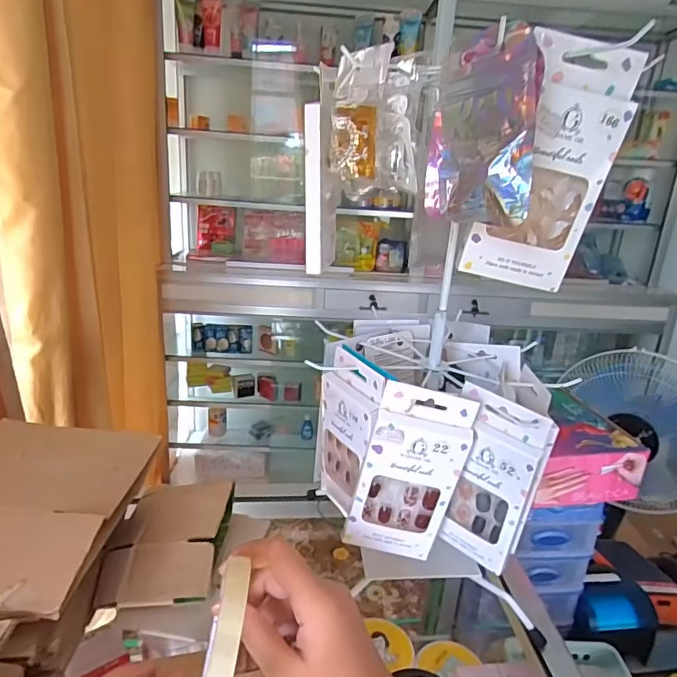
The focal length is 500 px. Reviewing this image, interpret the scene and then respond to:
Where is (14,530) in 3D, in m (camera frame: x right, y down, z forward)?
(-0.243, 0.143, 0.377)

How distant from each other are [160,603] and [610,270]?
2275mm

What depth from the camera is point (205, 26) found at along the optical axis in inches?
65.10

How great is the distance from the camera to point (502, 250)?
0.330 metres

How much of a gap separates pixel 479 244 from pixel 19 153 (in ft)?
3.118

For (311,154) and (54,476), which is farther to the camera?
(54,476)

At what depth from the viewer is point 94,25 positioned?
1090 mm

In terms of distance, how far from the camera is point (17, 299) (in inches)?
40.21

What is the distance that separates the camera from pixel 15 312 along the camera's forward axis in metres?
1.027

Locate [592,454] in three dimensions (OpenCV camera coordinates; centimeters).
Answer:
(28.0, 12.8, 55.6)

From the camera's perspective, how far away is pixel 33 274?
1.011 m

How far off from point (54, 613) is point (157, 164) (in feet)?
5.308

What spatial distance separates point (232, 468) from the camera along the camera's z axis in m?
2.024

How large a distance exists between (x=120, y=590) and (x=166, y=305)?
144.7 cm

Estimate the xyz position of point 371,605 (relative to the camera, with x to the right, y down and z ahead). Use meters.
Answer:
(0.111, 0.905, 1.713)

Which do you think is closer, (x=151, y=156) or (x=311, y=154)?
(x=311, y=154)

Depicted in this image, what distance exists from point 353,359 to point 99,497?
24.0cm

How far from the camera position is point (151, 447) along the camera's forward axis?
0.488 metres

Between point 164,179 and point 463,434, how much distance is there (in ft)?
5.695

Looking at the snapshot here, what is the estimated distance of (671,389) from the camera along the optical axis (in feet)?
3.823

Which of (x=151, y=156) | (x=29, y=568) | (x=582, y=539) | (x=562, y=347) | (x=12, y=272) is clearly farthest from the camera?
(x=562, y=347)

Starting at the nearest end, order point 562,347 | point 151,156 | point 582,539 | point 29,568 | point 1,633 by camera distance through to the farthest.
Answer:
point 1,633, point 29,568, point 582,539, point 151,156, point 562,347
